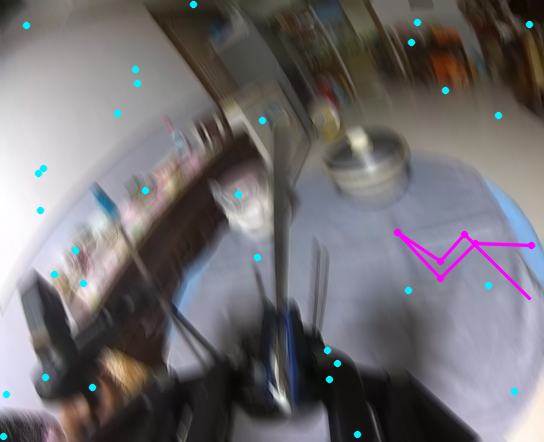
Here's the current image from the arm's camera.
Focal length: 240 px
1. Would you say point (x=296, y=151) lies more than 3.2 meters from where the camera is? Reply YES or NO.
NO.
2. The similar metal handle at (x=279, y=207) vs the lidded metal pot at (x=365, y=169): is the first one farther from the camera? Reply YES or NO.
NO.
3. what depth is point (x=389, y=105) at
2.67 meters.
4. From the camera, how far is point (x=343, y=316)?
0.35 meters.
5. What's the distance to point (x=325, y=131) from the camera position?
2.56 meters.
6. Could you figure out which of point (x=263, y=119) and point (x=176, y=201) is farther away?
Point (x=263, y=119).
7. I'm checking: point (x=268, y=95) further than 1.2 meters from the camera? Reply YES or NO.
YES.
